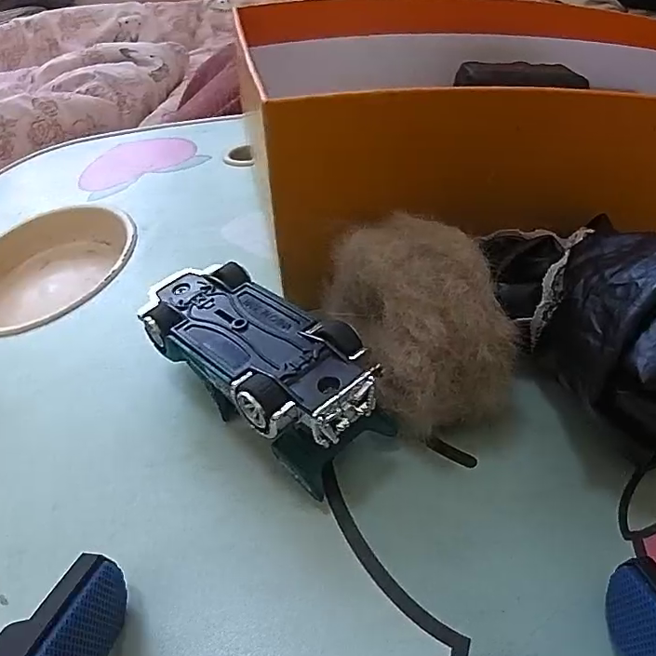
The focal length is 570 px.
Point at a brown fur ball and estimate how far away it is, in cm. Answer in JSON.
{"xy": [410, 280], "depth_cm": 12.1}
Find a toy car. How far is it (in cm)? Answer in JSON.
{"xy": [297, 377], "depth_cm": 11.8}
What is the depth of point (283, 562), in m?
0.118
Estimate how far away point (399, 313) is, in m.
0.121
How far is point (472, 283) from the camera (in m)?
0.124
